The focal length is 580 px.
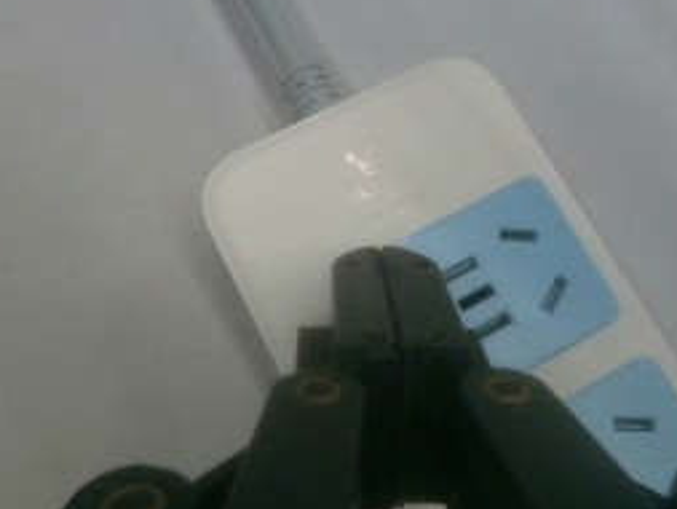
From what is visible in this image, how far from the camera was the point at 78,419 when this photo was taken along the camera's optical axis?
13.5 cm

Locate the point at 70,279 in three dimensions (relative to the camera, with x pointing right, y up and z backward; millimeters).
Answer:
(-66, -6, -143)

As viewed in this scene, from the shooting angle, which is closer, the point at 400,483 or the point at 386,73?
the point at 400,483

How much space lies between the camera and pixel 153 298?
143mm

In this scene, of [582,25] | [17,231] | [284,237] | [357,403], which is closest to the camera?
[357,403]

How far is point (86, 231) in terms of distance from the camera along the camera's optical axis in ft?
0.48

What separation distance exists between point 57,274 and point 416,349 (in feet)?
0.34

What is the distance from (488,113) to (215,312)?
3.10 inches

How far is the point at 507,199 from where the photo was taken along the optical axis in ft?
0.40

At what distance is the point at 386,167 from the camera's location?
0.12 m

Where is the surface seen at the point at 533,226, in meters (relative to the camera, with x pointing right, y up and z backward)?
(0.040, 0.006, -0.121)

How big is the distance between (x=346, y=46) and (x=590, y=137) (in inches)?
2.81

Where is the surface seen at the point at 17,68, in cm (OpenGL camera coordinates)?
(-8.7, 5.0, -15.5)

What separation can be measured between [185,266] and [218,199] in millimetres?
32

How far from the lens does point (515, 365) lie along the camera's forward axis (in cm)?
11.4

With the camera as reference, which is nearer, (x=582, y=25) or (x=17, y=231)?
(x=17, y=231)

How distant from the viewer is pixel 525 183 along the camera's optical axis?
0.403 feet

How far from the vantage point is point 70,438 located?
13.4cm

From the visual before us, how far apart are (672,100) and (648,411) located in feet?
0.31

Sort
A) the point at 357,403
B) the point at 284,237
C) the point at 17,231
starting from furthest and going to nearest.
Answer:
the point at 17,231
the point at 284,237
the point at 357,403

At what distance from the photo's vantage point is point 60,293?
5.59 inches

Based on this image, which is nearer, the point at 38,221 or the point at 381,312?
the point at 381,312

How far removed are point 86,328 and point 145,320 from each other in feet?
0.05
